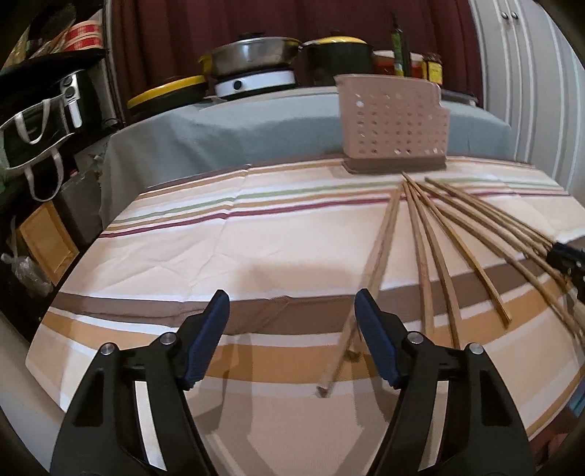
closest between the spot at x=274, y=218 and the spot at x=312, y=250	The spot at x=312, y=250
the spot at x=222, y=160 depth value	52.7 cm
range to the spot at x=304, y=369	11.4 cm
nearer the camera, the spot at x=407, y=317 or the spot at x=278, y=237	The spot at x=407, y=317
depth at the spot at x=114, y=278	19.6 cm
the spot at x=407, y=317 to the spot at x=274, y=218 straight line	17.1 cm
